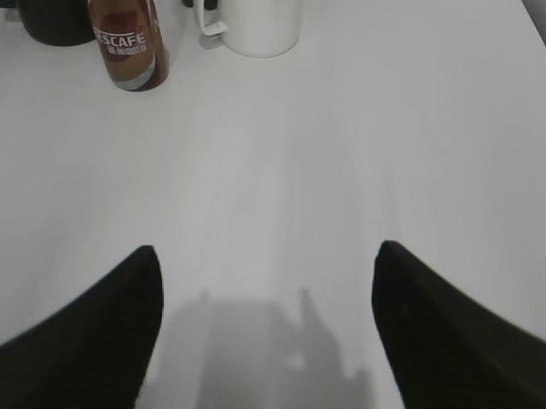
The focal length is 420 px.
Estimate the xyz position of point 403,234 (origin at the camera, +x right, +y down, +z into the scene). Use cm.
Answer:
(9.6, 3.4, 31.2)

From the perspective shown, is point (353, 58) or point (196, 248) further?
point (353, 58)

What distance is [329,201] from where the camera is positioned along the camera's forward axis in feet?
1.074

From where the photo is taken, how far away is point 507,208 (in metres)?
0.328

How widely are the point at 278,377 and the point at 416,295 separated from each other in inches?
7.39

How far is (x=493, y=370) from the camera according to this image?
67mm

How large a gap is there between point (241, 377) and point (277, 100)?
0.239 metres

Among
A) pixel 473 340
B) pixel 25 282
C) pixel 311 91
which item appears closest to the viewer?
pixel 473 340

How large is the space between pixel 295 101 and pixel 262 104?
0.102ft

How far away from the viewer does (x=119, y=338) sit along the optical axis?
0.088m

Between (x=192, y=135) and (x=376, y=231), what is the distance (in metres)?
0.175

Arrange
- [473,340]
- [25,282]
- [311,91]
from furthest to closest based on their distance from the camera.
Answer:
[311,91] → [25,282] → [473,340]

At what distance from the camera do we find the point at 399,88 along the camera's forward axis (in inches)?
15.80

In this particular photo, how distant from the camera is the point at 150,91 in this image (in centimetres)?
39.4

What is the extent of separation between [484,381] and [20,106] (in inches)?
16.63

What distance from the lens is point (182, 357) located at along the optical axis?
0.261 meters

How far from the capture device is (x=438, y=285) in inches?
3.62

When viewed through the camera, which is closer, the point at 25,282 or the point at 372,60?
the point at 25,282

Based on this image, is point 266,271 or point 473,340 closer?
point 473,340

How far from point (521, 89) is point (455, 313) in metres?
0.398

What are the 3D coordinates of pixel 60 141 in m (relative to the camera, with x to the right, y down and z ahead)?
(-0.182, -0.040, 0.358)

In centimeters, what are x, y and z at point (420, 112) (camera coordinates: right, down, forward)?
(13.2, -7.0, 38.4)

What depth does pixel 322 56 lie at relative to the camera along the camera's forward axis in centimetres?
42.7
